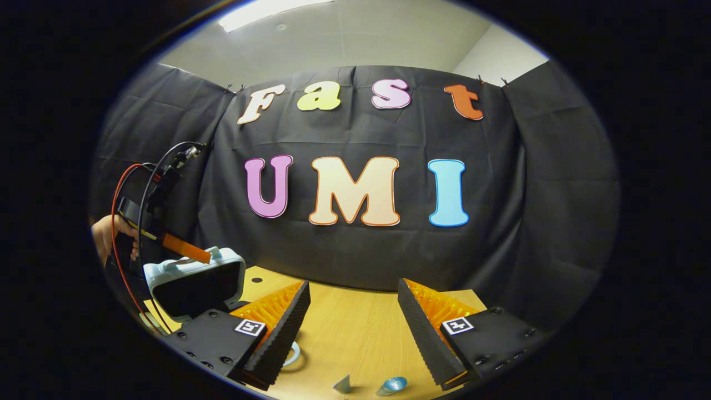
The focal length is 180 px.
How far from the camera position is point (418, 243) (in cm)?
68.0

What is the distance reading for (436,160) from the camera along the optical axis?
2.273 feet

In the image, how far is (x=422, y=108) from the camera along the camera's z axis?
28.11 inches

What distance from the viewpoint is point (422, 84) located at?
28.12 inches

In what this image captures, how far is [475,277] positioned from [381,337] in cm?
56.9

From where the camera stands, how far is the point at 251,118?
83.3 centimetres

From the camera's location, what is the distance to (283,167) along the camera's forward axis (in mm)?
748

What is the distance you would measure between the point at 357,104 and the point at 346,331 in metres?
1.096

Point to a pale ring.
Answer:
(295,355)

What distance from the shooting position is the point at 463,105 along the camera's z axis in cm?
67.1

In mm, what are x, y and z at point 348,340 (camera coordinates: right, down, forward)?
(-21, 476, 402)

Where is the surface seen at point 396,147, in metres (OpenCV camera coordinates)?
(0.179, -0.286, 0.726)

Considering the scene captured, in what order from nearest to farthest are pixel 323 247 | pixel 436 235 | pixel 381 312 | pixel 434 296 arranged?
pixel 434 296 < pixel 381 312 < pixel 436 235 < pixel 323 247

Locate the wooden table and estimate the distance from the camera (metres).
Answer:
(355, 327), 0.470 metres

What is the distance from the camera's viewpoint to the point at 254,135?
32.08 inches

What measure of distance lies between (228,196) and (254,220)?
0.257 metres

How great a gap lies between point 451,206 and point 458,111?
565mm

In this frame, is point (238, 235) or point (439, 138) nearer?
point (439, 138)

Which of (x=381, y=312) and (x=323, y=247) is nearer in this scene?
(x=381, y=312)
